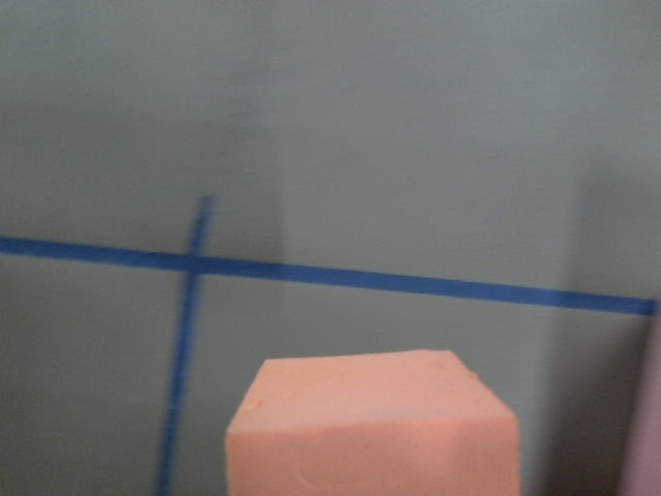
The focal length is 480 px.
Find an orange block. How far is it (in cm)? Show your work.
Pixel: (384, 424)
Opposite edges: (230, 423), (516, 423)
Apparent size = 516 - 230 = 286 px
Real size: about 5.9 cm
Depth = focal length * real size / apparent size = 480 * 5.9 / 286 = 9.9 cm
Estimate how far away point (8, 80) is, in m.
0.27
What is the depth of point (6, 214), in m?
0.27
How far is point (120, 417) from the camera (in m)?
0.27
